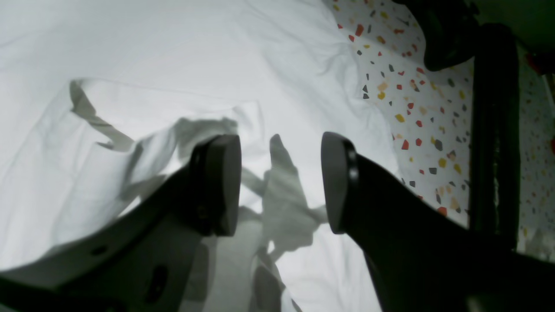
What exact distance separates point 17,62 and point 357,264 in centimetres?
29.3

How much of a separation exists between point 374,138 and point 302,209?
0.113m

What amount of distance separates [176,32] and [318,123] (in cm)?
14.8

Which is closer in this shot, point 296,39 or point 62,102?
point 62,102

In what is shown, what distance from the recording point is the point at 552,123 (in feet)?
1.479

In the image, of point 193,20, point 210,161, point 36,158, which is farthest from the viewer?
point 193,20

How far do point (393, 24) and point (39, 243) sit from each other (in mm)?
399

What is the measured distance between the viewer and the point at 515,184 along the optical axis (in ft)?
0.905

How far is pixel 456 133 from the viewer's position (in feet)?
0.972

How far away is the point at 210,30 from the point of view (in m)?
0.215

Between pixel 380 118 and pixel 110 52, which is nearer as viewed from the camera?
pixel 110 52

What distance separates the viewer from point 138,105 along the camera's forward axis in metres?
0.177

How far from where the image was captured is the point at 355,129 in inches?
9.37

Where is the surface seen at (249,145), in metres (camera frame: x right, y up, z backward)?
(-0.024, 0.009, -0.195)

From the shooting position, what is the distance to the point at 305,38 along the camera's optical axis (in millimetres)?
248

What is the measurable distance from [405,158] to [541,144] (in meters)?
0.349

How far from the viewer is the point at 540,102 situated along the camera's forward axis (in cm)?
45.2

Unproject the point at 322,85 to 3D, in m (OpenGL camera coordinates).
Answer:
(0.044, 0.071, -0.238)

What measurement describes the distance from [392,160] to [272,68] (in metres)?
0.153

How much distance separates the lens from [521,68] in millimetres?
458

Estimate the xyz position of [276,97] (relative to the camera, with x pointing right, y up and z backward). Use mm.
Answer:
(-2, 54, -217)

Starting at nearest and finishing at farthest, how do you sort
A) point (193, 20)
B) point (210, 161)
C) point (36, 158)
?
point (210, 161) < point (36, 158) < point (193, 20)
